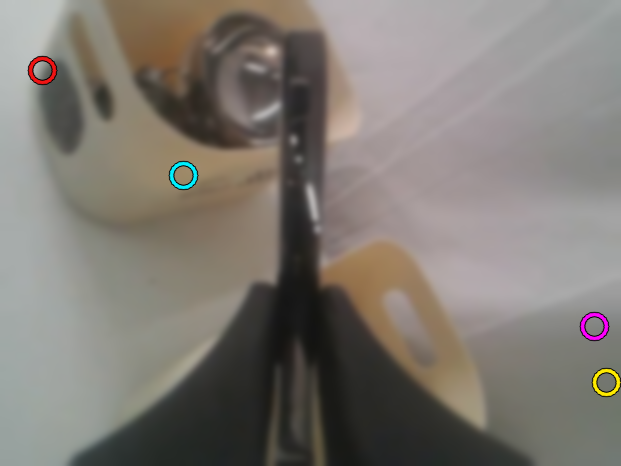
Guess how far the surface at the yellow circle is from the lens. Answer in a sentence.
The distance from the camera to the surface at the yellow circle comes out to 43.2cm.
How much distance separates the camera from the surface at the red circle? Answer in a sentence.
In camera coordinates, the surface at the red circle has a depth of 39.8cm.
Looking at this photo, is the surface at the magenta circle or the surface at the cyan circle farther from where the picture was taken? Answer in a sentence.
For the surface at the magenta circle versus the surface at the cyan circle, the deeper object is the surface at the magenta circle.
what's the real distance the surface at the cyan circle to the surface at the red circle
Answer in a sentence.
Taking depth into account, the surface at the cyan circle and the surface at the red circle are 16.1cm apart.
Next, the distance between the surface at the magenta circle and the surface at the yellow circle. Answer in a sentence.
In the real scene, the surface at the magenta circle and the surface at the yellow circle are separated by 5.0cm, point to point.
